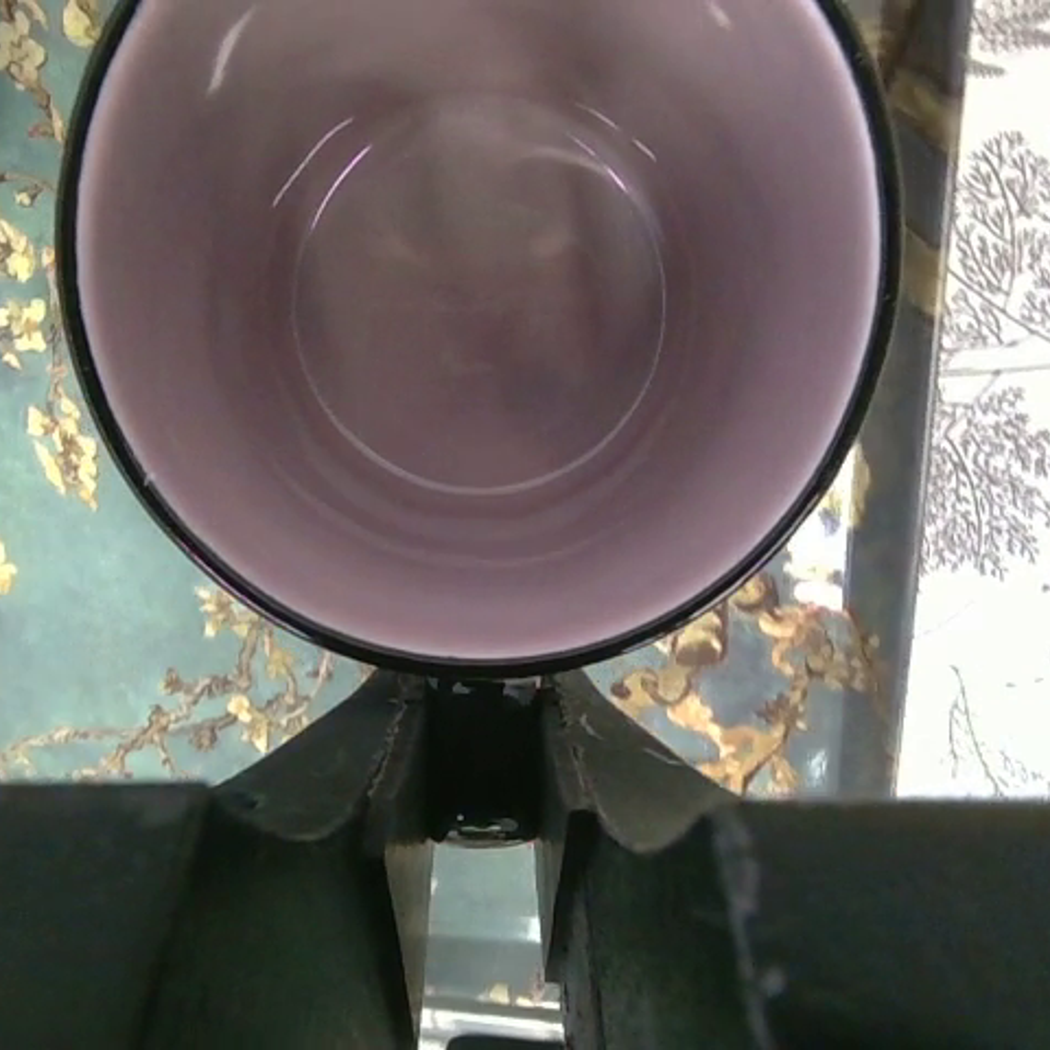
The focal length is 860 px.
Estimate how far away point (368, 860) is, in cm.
6.7
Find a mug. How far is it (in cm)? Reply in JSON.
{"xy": [480, 311], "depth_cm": 15.6}
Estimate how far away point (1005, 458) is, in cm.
19.5
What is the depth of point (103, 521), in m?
0.25
